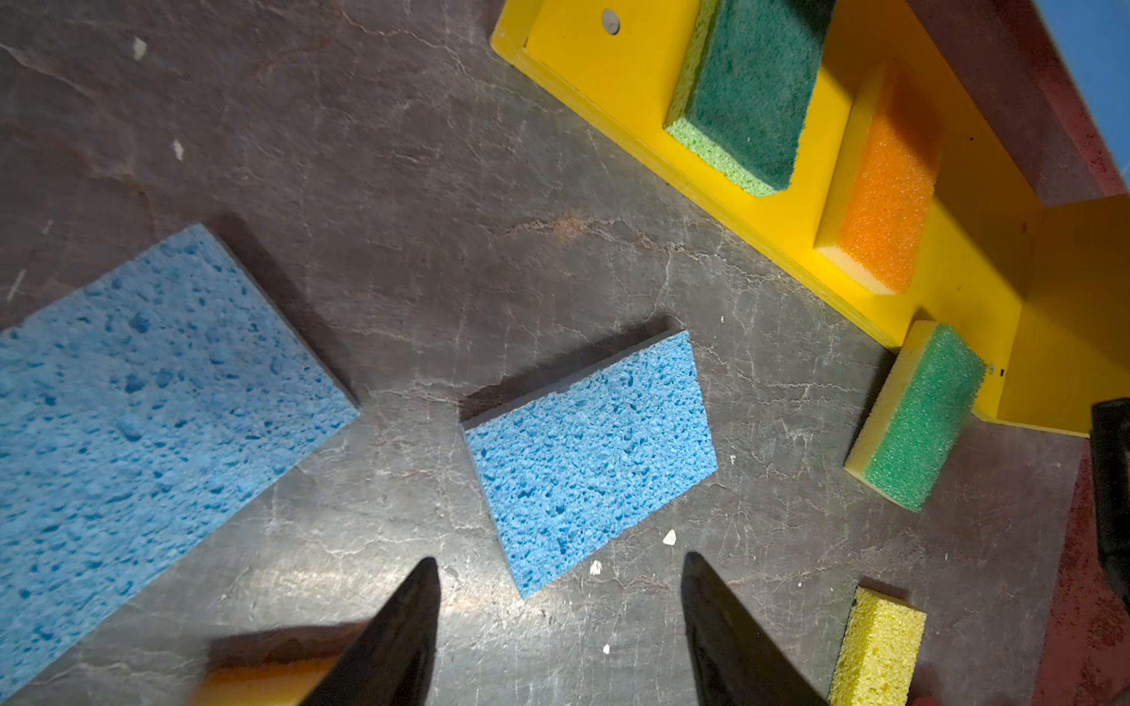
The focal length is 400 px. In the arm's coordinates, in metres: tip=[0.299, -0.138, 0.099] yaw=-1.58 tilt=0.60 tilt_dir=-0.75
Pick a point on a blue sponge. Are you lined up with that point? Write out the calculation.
Blue sponge: at (166, 393)
Going straight down, the gripper lands at: (480, 478)
Gap right in the picture ≈ -0.096 m
Gap up in the picture ≈ 0.038 m
Picture right, in the arm's axes = (cos(yaw), sin(yaw)) = (cos(-1.58), sin(-1.58)) = (-0.009, -1.000)
Picture up, in the arm's axes = (-sin(yaw), cos(yaw)) = (1.000, -0.009)
Move = gap right × picture right + gap up × picture up = -0.096 × (-0.009, -1.000) + 0.038 × (1.000, -0.009) = (0.039, 0.096) m
Target = tip + move = (0.299, -0.138) + (0.039, 0.096) = (0.338, -0.042) m
Length of the move = √(0.039² + 0.096²) = 0.104 m
Lined up (within 0.02 m)? 0.104 ≥ 0.02, so no
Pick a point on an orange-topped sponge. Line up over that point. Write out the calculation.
Orange-topped sponge: at (888, 163)
Going straight down, the gripper lands at: (480, 478)
Gap right in the picture ≈ 0.246 m
Gap up in the picture ≈ 0.149 m
Picture right, in the arm's axes = (cos(yaw), sin(yaw)) = (cos(-1.58), sin(-1.58)) = (-0.009, -1.000)
Picture up, in the arm's axes = (-sin(yaw), cos(yaw)) = (1.000, -0.009)
Move = gap right × picture right + gap up × picture up = 0.246 × (-0.009, -1.000) + 0.149 × (1.000, -0.009) = (0.147, -0.247) m
Target = tip + move = (0.299, -0.138) + (0.147, -0.247) = (0.446, -0.385) m
Length of the move = √(0.147² + (-0.247)²) = 0.287 m
Lined up before moving (within 0.02 m)? 0.287 ≥ 0.02, so no
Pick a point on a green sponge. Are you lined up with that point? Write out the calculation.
Green sponge: at (751, 65)
Going straight down, the gripper lands at: (480, 478)
Gap right in the picture ≈ 0.128 m
Gap up in the picture ≈ 0.175 m
Picture right, in the arm's axes = (cos(yaw), sin(yaw)) = (cos(-1.58), sin(-1.58)) = (-0.009, -1.000)
Picture up, in the arm's axes = (-sin(yaw), cos(yaw)) = (1.000, -0.009)
Move = gap right × picture right + gap up × picture up = 0.128 × (-0.009, -1.000) + 0.175 × (1.000, -0.009) = (0.174, -0.130) m
Target = tip + move = (0.299, -0.138) + (0.174, -0.130) = (0.473, -0.268) m
Length of the move = √(0.174² + (-0.130)²) = 0.217 m
Lined up (within 0.02 m)? 0.217 ≥ 0.02, so no
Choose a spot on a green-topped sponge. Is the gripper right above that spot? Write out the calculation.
Green-topped sponge: at (912, 428)
Going straight down, the gripper lands at: (480, 478)
Gap right in the picture ≈ 0.302 m
Gap up in the picture ≈ -0.009 m (measured in the arm's xy plane; from this camera angle, the point appears above the landing spot)
Picture right, in the arm's axes = (cos(yaw), sin(yaw)) = (cos(-1.58), sin(-1.58)) = (-0.009, -1.000)
Picture up, in the arm's axes = (-sin(yaw), cos(yaw)) = (1.000, -0.009)
Move = gap right × picture right + gap up × picture up = 0.302 × (-0.009, -1.000) + (-0.009) × (1.000, -0.009) = (-0.012, -0.302) m
Target = tip + move = (0.299, -0.138) + (-0.012, -0.302) = (0.287, -0.440) m
Length of the move = √((-0.012)² + (-0.302)²) = 0.302 m
Lined up (within 0.02 m)? 0.302 ≥ 0.02, so no
